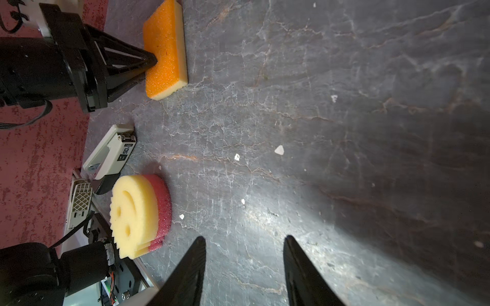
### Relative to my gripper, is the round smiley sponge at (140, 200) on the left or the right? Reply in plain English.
It's left for the round smiley sponge at (140, 200).

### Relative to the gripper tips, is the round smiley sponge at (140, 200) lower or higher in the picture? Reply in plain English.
The round smiley sponge at (140, 200) is higher in the picture.

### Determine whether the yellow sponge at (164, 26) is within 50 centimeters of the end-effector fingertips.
Yes

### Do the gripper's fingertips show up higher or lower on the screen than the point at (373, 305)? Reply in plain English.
In the shot, the gripper's fingertips appear higher than the point at (373, 305).

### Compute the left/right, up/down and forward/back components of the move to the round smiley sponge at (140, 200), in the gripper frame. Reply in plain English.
Go 13.0 centimeters left, 6.4 centimeters down and 10.6 centimeters forward.

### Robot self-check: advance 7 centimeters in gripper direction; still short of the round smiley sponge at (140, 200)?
Yes

